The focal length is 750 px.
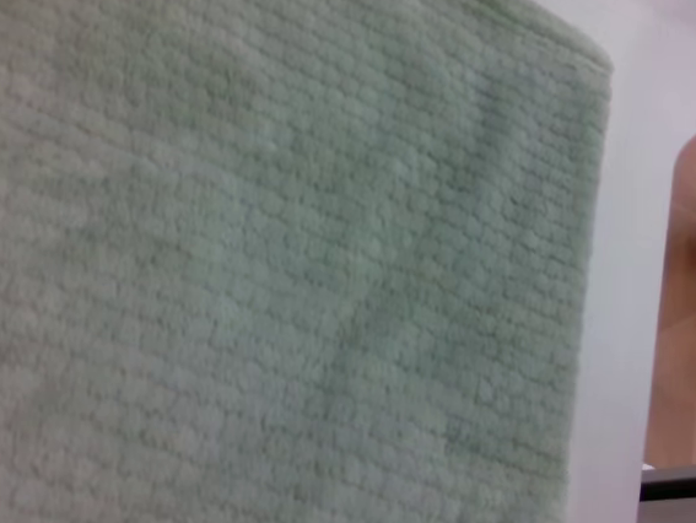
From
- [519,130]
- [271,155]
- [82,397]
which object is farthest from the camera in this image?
[519,130]

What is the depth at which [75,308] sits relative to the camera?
0.746 feet

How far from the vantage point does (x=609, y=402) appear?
316mm

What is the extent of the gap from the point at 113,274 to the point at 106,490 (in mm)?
65

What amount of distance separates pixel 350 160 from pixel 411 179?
1.06 inches

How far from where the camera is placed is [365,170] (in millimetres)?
286

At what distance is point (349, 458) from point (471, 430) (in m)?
0.052

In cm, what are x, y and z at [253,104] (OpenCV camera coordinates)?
(-3.5, -5.7, 27.2)

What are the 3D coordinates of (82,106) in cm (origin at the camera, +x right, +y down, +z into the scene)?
(-8.7, -5.1, 24.5)

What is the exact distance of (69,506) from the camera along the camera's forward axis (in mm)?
214

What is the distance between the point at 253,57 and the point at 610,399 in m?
0.200

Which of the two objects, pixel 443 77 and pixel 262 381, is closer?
pixel 262 381

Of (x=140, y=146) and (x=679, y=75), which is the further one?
(x=679, y=75)

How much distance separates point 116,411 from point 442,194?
14.8cm

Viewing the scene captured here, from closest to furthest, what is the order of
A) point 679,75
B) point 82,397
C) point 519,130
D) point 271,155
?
1. point 82,397
2. point 271,155
3. point 519,130
4. point 679,75

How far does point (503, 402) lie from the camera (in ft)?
0.948

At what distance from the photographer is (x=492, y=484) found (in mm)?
278

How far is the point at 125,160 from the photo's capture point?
0.247 metres

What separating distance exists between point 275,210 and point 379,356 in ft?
0.211

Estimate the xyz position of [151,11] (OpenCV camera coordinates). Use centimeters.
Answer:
(-7.0, -8.9, 26.7)

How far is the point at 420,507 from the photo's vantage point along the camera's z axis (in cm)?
26.1

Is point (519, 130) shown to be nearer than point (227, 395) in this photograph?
No

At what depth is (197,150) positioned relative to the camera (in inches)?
10.17
